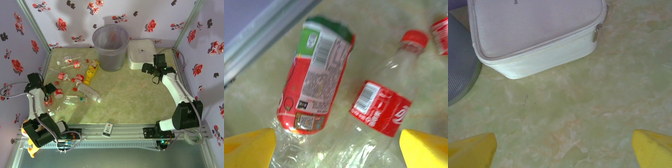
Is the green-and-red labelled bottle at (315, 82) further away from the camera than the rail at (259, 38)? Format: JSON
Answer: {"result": false}
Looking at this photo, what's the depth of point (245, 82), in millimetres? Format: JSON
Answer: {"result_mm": 189}
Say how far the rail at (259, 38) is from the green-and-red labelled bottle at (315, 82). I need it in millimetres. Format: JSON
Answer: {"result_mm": 123}
